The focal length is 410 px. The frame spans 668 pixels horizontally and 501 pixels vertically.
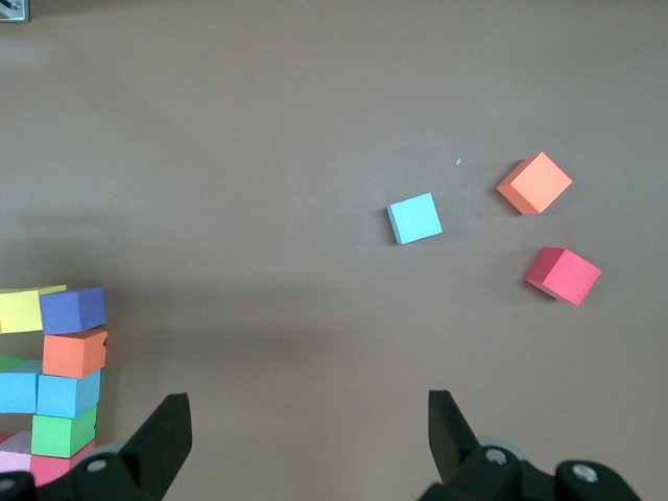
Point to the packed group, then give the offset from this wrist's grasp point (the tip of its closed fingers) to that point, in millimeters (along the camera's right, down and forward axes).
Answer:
[63,365], offset (-396, 109, 431)

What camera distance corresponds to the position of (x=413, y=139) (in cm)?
61.8

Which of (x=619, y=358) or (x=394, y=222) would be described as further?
(x=619, y=358)

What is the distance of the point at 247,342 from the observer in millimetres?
645

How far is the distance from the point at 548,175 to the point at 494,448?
53.2 cm

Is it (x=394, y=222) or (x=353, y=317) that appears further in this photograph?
(x=353, y=317)

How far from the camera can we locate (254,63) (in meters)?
0.621

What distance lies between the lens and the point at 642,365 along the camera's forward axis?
2.047 feet

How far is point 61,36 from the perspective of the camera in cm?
63.0

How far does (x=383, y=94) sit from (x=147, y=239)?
17.12 inches

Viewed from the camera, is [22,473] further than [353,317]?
No

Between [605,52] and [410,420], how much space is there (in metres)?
0.637

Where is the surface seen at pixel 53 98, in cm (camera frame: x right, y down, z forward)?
(-44.9, -24.4, 63.5)

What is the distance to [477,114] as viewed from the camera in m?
0.612

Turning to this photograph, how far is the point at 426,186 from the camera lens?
2.038 ft

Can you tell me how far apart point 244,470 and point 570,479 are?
2.204 ft

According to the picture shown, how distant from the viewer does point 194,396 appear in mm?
653

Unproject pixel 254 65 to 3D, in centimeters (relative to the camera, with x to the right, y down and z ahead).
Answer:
(-12.7, -28.9, 62.1)
